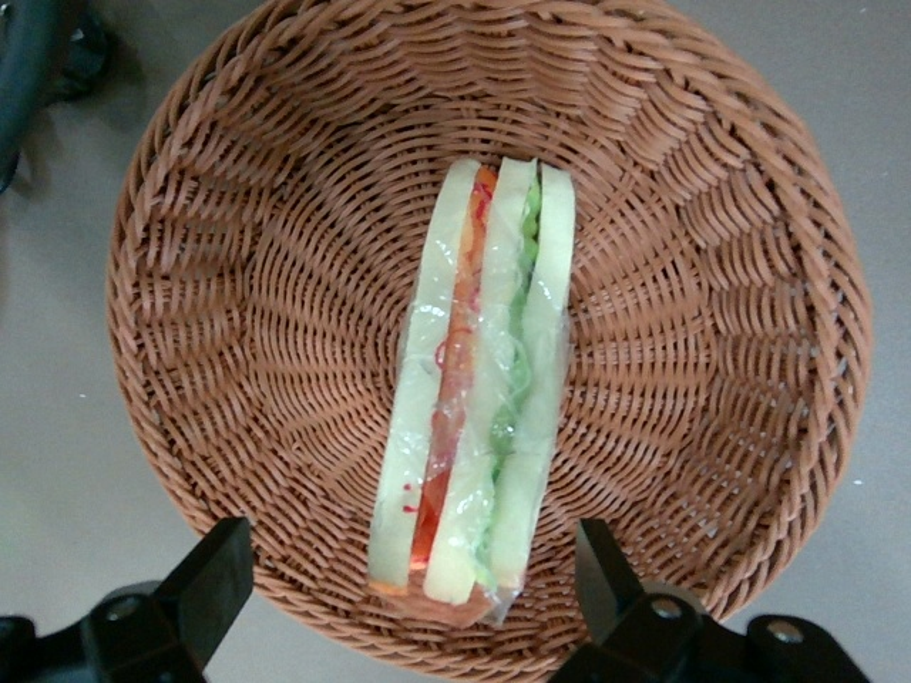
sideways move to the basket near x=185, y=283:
4.3 inches left
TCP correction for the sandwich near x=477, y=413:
0.7 inches right; 1.2 inches up
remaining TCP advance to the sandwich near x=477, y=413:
0.5 inches
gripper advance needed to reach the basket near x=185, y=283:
3.6 inches
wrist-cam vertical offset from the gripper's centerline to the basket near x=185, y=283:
2.6 inches up
